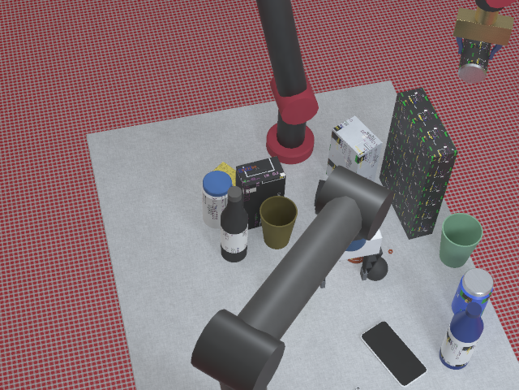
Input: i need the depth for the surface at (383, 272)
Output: 2.12 meters
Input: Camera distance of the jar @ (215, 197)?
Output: 2.13 meters
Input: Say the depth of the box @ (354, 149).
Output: 2.16 meters
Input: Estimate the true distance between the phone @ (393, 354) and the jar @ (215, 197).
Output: 0.52 meters
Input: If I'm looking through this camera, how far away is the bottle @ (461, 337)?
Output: 1.93 meters
